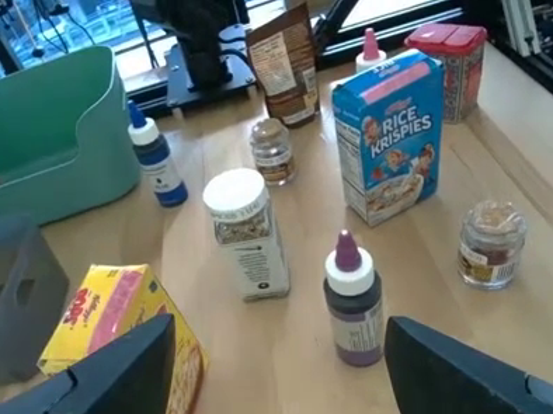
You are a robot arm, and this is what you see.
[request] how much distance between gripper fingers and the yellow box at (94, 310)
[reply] 6.7 in
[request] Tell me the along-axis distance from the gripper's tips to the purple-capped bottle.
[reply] 5.9 in
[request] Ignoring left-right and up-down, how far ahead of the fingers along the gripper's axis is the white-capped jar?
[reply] 8.5 in
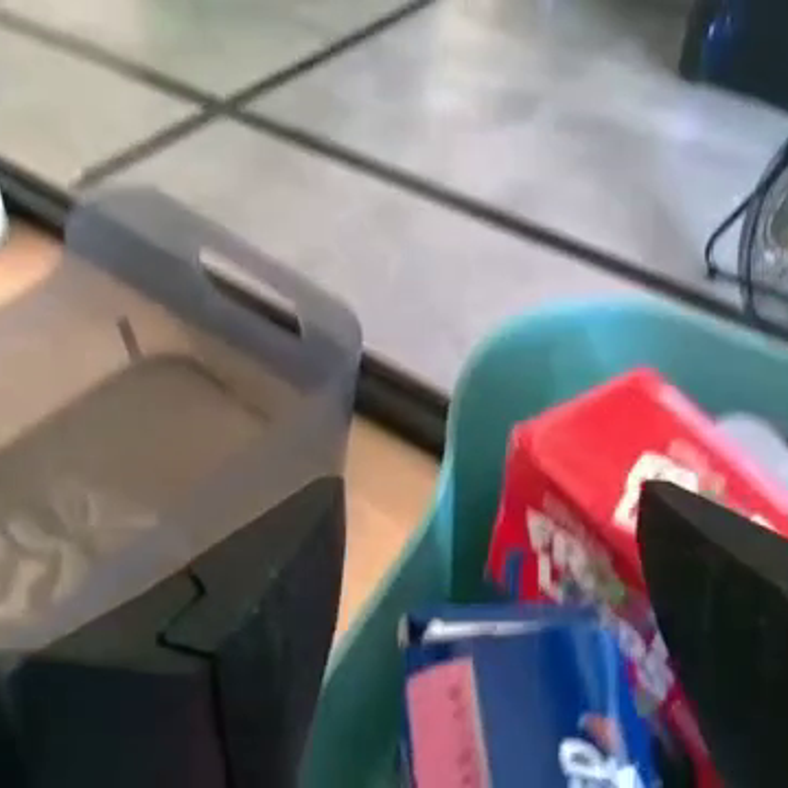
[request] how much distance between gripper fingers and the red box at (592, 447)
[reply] 1.7 in
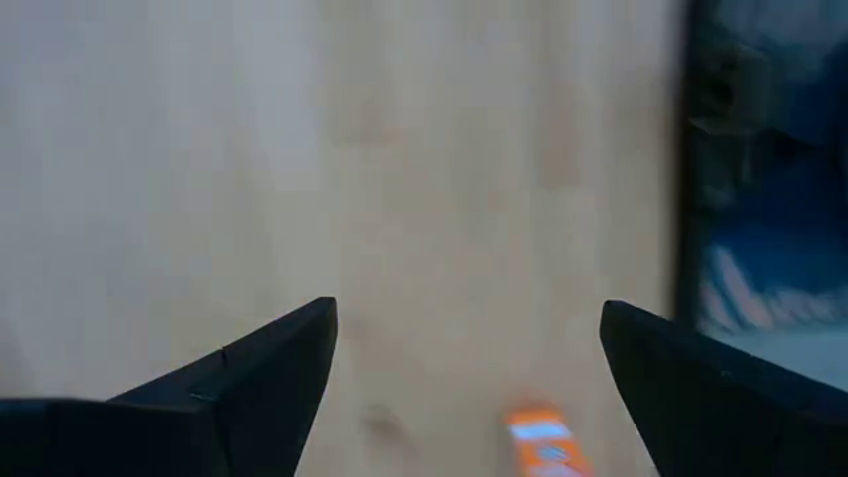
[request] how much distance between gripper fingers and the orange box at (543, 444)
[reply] 9.0 in
